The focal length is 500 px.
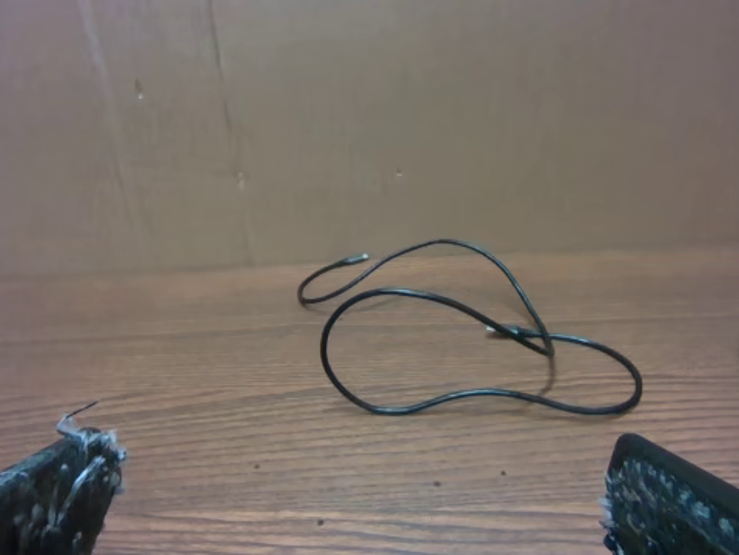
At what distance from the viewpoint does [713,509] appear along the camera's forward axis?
68mm

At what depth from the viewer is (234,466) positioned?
1.121 ft

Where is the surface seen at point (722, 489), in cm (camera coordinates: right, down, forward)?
(5.0, 3.0, 7.0)

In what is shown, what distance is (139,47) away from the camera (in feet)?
1.795

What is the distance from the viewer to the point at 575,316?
48.3cm

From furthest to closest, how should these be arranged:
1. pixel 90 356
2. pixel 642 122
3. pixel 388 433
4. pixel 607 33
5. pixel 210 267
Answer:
pixel 210 267, pixel 642 122, pixel 607 33, pixel 90 356, pixel 388 433

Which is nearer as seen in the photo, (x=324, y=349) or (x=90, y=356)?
(x=324, y=349)

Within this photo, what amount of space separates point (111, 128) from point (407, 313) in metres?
0.411

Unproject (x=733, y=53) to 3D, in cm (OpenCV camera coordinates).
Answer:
(38.5, -23.7, 52.3)

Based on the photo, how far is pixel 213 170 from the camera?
60.4cm

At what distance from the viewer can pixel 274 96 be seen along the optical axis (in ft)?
1.854

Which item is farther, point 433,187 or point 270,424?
point 433,187

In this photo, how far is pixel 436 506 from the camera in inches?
11.89

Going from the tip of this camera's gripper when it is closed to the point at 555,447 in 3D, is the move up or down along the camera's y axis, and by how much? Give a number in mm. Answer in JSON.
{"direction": "down", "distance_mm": 80}

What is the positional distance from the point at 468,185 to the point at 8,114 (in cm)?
55.2

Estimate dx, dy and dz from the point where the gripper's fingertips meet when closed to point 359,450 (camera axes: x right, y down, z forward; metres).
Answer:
(-0.007, 0.086, 0.252)

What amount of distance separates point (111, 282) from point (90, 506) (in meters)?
0.621

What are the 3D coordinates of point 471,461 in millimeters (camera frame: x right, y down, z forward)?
(68, 122, 331)

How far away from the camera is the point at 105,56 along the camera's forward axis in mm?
552

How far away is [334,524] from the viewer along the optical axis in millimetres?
295

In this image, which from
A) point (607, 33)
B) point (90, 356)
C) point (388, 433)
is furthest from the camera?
point (607, 33)

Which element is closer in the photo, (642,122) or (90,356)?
(90,356)

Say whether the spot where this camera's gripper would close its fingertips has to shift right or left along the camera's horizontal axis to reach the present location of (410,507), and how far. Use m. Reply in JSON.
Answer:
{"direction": "right", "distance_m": 0.025}

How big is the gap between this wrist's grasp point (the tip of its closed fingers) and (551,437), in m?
0.289

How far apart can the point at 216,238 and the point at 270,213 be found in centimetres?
8.0

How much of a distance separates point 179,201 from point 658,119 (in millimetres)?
571

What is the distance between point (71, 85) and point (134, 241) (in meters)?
0.194
